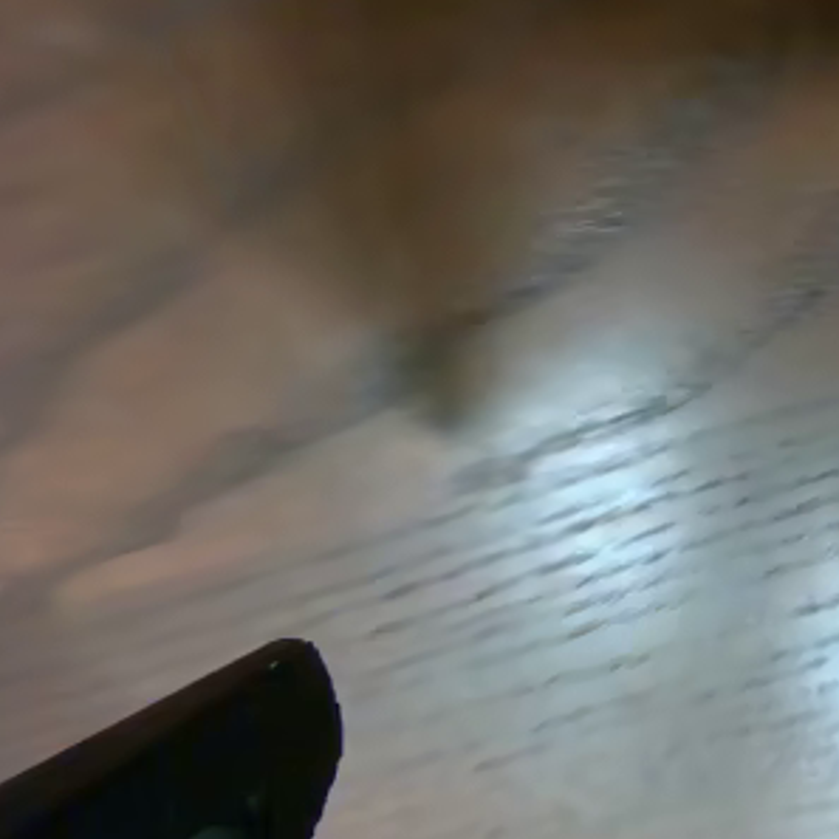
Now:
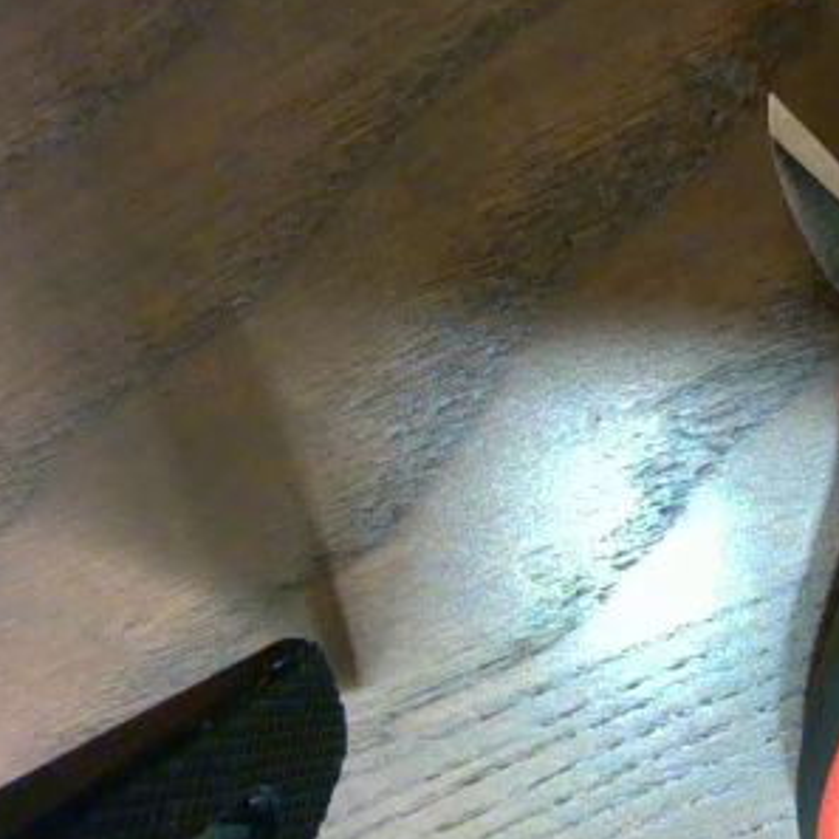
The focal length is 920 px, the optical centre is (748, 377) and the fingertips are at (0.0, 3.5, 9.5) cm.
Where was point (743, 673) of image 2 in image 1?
[836, 458]
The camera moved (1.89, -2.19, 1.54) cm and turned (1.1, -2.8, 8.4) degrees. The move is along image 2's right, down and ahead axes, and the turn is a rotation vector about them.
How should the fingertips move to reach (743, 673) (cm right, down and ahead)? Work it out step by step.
In image 1: (836, 458)
Lens distortion: small
With the camera's turn undone = (836, 458) rotated by (-1.1, 2.8, -8.4) degrees = (894, 459)
Shift in y = 459 - 673 = -214 px
Pixels from centre = 459 - 377 = 82 px
Depth = (focal length × move down - pixels from centre × move ahead) / shift = (920 × (-2.19) - 82 × 1.54) / (-214) = (-2014.8 - 126.28) / (-214) = -2141.08 / (-214) = 10.0 cm
Right of the camera = (x - centre x) × depth / focal length = (743 - 748) × 10.0 / 920 = -0.1 cm
Down from the camera = (y - centre y) × depth / focal length = (673 - 377) × 10.0 / 920 = 3.2 cm
From the fingertips = (right, down, depth) - fingertips = (-0.1, 3.2, 10.0) - (0.0, 3.5, 9.5) = (-0.1, -0.3, 0.5) cm
Is that point where the fingertips would close? maybe
